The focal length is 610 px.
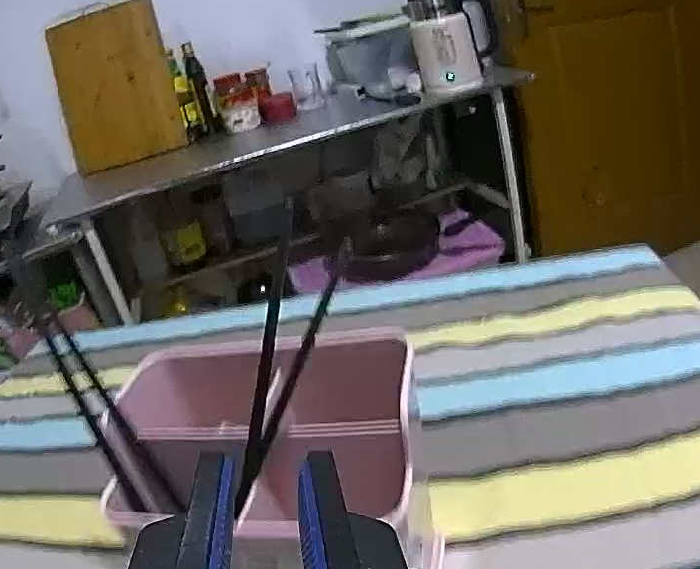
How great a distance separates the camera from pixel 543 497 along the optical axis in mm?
340

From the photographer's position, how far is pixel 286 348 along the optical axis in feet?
1.00

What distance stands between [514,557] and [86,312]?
119.9cm

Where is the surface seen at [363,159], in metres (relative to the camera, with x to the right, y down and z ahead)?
(0.043, -0.357, 1.721)

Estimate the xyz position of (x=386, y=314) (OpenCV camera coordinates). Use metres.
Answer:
(0.035, 0.029, 0.594)

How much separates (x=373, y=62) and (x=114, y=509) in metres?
1.44

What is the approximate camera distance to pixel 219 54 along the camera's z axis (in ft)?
5.19

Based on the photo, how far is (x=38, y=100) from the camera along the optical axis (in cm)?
147.5

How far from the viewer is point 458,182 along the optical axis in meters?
1.72

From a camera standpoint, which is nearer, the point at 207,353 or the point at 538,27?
the point at 207,353

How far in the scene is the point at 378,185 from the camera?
1.69m

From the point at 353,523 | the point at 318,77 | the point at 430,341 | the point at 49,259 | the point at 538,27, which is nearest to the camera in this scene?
the point at 353,523

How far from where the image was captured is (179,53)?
1536mm

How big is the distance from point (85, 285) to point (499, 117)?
3.430 feet

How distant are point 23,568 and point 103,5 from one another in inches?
59.65

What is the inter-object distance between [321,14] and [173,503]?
1595 millimetres

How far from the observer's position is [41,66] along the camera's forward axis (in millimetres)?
1446

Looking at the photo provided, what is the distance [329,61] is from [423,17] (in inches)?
15.73

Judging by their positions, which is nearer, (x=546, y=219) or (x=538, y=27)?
(x=538, y=27)

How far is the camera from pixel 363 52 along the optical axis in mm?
1508

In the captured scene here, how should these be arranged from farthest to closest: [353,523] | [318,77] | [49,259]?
[318,77]
[49,259]
[353,523]

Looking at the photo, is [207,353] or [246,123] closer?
[207,353]

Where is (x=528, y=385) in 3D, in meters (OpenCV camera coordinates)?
(0.133, 0.072, 0.432)
